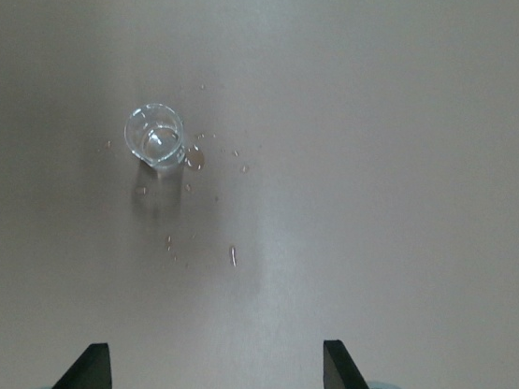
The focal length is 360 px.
How much is the width of the cup seen at (153, 134)? (in m) Just the number.
0.059
